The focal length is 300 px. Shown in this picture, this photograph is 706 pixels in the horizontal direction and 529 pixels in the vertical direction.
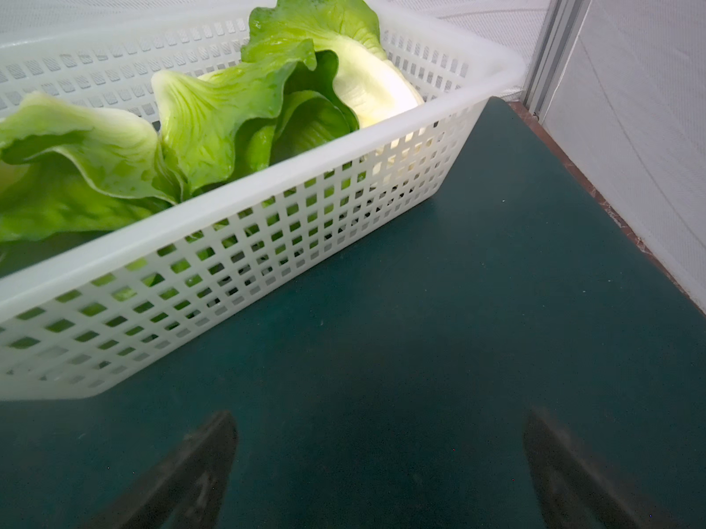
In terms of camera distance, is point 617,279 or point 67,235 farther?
point 617,279

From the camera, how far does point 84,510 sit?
149 millimetres

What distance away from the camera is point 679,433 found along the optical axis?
0.494ft

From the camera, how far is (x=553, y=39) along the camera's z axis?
1.190 feet

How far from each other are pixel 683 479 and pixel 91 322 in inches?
11.34

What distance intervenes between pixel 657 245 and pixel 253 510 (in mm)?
390

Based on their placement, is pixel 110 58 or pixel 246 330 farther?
pixel 110 58

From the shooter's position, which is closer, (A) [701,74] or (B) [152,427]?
(B) [152,427]

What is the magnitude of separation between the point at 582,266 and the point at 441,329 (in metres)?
0.13

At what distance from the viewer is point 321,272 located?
222 millimetres

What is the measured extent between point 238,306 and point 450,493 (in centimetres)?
15.6

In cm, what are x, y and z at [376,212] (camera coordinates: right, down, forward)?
(1.9, -3.6, 22.1)

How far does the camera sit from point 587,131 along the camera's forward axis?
0.35 meters

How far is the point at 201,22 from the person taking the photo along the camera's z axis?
0.913 feet

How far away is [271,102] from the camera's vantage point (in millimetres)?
165

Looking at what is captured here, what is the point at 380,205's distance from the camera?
21.4 centimetres

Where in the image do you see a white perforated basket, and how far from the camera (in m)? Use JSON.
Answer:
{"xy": [227, 257], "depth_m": 0.157}

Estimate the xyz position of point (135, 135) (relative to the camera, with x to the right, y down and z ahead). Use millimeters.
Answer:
(-118, -66, 170)
